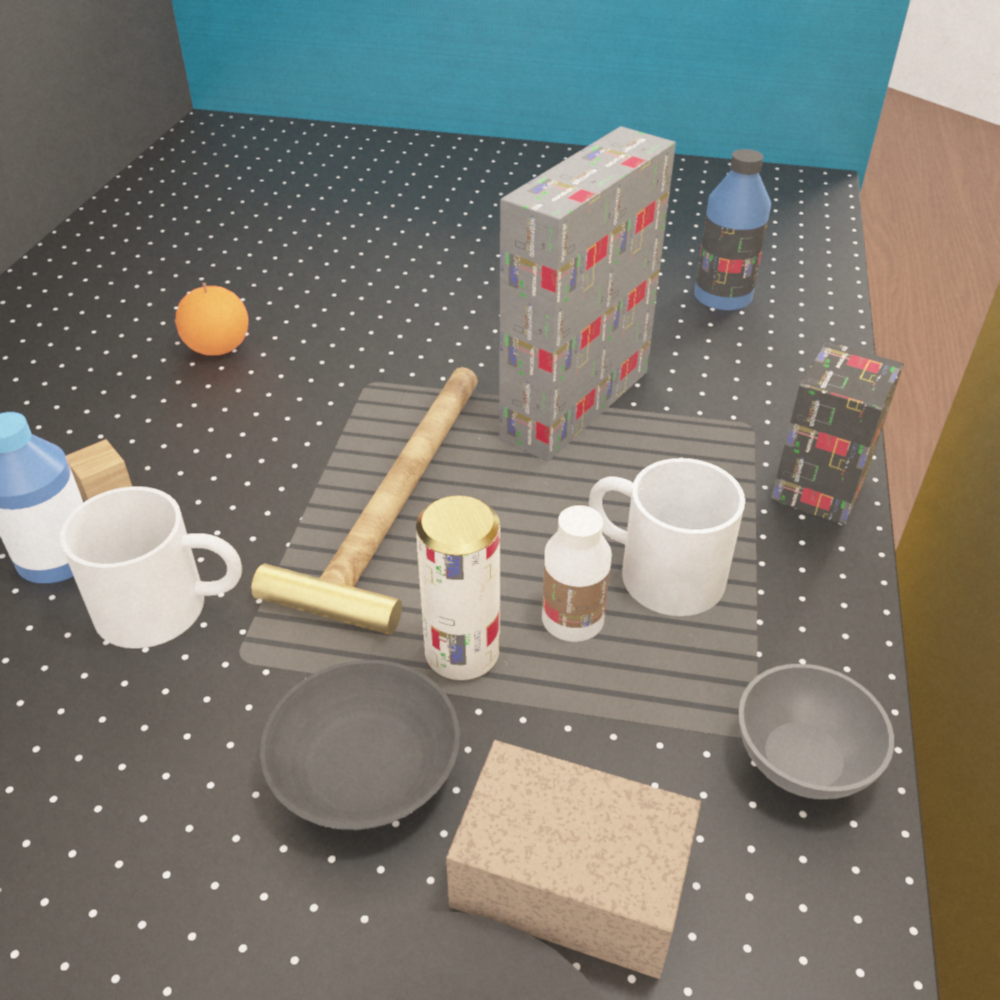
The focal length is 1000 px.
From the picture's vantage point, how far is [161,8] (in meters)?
1.353

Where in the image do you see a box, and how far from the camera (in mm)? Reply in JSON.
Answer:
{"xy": [835, 430], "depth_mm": 775}

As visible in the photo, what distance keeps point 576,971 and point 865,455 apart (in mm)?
442

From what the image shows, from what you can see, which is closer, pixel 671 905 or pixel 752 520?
pixel 671 905

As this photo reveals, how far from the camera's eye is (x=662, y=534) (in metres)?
0.703

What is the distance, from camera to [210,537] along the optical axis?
707 millimetres

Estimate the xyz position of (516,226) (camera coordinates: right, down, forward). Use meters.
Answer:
(0.012, -0.206, 0.754)

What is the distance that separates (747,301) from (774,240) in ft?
0.516

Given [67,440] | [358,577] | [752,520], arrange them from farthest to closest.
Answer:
[67,440] > [752,520] > [358,577]

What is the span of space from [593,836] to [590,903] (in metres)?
0.038

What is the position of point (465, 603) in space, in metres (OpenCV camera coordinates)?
(-0.022, 0.067, 0.647)

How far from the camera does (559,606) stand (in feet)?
2.337

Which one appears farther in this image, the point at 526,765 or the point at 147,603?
the point at 147,603

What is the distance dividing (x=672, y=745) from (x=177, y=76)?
1.213 m

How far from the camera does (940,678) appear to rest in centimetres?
139.6

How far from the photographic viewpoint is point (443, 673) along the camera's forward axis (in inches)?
27.58

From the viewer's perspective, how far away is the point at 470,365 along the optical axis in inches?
39.04

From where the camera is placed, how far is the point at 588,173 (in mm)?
781
